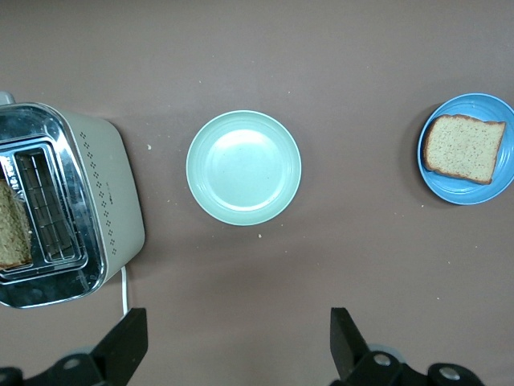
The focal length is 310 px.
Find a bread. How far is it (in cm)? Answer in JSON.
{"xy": [461, 148], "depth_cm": 55.0}
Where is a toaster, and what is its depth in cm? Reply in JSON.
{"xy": [67, 170], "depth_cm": 37.0}
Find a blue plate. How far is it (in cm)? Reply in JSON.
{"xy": [480, 106], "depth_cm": 55.8}
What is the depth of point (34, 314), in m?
0.577
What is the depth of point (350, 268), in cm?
59.6
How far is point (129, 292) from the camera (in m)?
0.582
